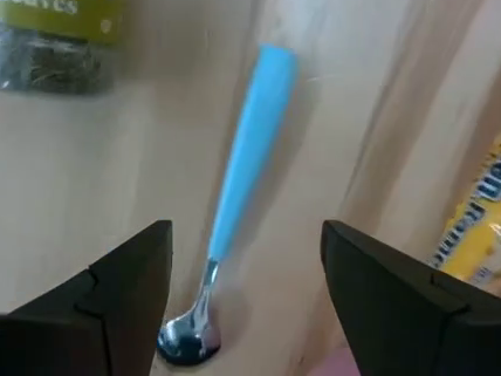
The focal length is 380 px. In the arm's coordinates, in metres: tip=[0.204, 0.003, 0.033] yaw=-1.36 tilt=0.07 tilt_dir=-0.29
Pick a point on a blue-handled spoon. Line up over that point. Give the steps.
Blue-handled spoon: pixel (237, 207)
Spot straight below the gripper: (239, 187)
Offset right in the picture ≈ -0.001 m
Offset up in the picture ≈ -0.009 m
Picture right, in the arm's axes = (cos(yaw), sin(yaw)) = (cos(-1.36), sin(-1.36)) = (0.209, -0.978)
Picture up, in the arm's axes = (-sin(yaw), cos(yaw)) = (0.978, 0.209)
Move = offset right × picture right + offset up × picture up = -0.001 × (0.209, -0.978) + (-0.009) × (0.978, 0.209) = (-0.009, -0.001) m
Goal = tip + move = (0.204, 0.003) + (-0.009, -0.001) = (0.195, 0.002) m
Distance to move = √((-0.009)² + (-0.001)²) = 0.009 m
Lined up already (within 0.02 m)? 0.009 < 0.02, so yes
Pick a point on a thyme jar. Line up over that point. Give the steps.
Thyme jar: pixel (45, 19)
Spot straight below the gripper: (239, 187)
Offset right in the picture ≈ -0.054 m
Offset up in the picture ≈ 0.060 m
Picture right, in the arm's axes = (cos(yaw), sin(yaw)) = (cos(-1.36), sin(-1.36)) = (0.209, -0.978)
Picture up, in the arm's axes = (-sin(yaw), cos(yaw)) = (0.978, 0.209)
Move = offset right × picture right + offset up × picture up = -0.054 × (0.209, -0.978) + 0.060 × (0.978, 0.209) = (0.047, 0.065) m
Goal = tip + move = (0.204, 0.003) + (0.047, 0.065) = (0.251, 0.068) m
Distance to move = √(0.047² + 0.065²) = 0.080 m
Lined up already (within 0.02 m)? 0.080 ≥ 0.02, so no
